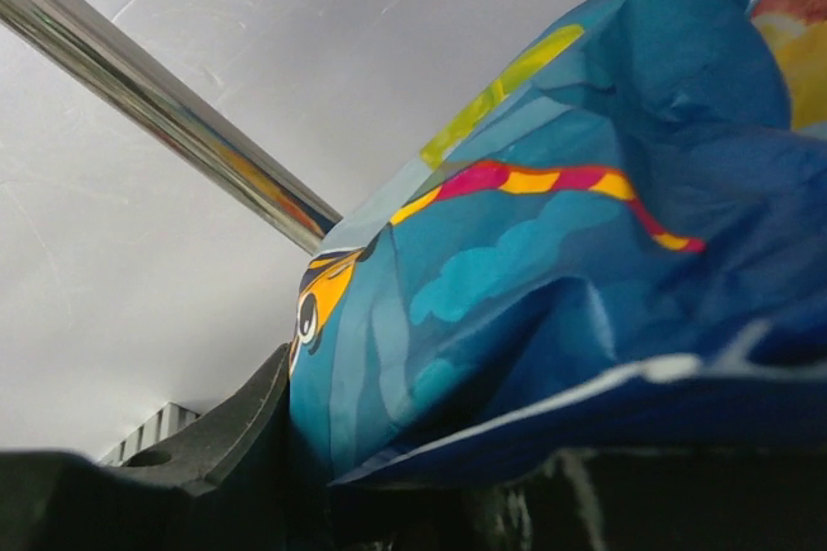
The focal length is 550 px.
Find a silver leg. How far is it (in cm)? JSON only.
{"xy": [279, 190], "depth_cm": 24.1}
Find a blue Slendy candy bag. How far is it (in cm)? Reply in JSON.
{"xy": [595, 285], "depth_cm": 5.9}
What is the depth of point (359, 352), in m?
0.082
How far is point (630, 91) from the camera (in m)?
0.079
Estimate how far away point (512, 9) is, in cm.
31.1
